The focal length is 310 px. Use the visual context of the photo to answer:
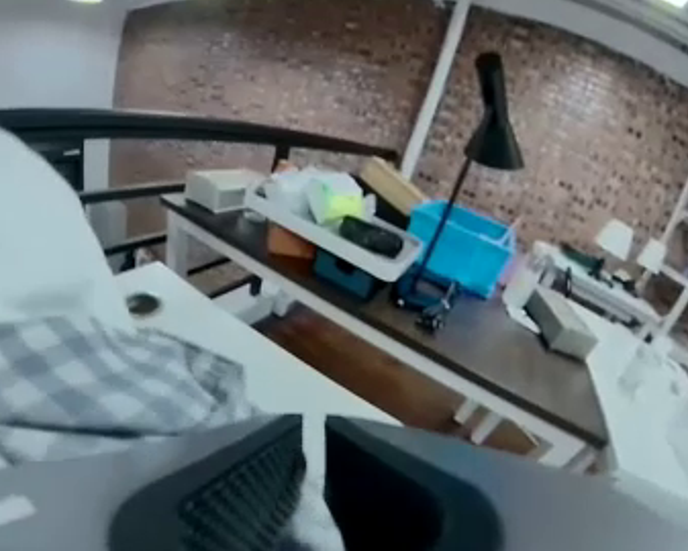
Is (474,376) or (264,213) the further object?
(264,213)

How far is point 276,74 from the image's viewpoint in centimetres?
297.3

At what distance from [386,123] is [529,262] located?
2.284 metres

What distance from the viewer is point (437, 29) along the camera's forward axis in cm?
218.9

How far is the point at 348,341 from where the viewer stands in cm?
179.4

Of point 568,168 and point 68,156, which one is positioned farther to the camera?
point 68,156

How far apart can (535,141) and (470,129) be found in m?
0.533

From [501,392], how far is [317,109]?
3.092 metres

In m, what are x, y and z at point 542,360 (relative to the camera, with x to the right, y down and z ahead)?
(0.441, 0.188, 0.621)

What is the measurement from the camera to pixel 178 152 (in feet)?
13.188

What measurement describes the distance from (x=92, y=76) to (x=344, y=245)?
652.6cm

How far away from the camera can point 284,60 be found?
9.465ft

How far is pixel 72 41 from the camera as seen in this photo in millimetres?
3161

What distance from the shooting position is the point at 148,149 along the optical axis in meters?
4.357

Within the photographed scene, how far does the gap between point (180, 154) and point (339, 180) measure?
4417 mm

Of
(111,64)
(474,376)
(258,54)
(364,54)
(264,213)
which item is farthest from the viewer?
(111,64)

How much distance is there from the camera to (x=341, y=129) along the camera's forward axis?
2840 mm

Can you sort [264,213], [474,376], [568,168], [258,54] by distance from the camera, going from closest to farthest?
[474,376] → [264,213] → [568,168] → [258,54]

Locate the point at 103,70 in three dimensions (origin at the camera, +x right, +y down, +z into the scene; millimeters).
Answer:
(-4306, -3762, 3957)

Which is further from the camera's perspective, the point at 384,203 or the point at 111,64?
the point at 111,64

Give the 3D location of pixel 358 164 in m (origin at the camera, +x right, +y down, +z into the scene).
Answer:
(0.148, -1.068, 2.860)

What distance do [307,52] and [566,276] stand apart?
3.064 metres

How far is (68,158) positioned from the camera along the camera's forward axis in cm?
425.1
